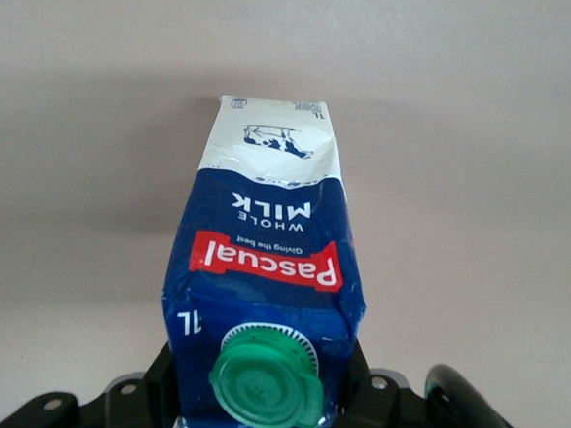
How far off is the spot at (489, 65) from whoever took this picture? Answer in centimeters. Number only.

35.9

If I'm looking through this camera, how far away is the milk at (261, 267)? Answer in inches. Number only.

4.8

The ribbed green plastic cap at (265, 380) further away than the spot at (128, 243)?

No

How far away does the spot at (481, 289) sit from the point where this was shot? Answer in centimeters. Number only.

46.6

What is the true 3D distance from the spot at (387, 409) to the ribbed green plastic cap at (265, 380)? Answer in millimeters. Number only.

34

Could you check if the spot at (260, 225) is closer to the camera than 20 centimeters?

Yes

